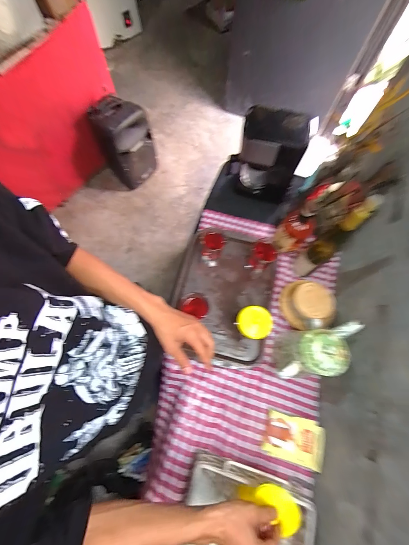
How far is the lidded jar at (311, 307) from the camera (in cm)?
65.1
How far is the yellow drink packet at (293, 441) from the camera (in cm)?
54.9
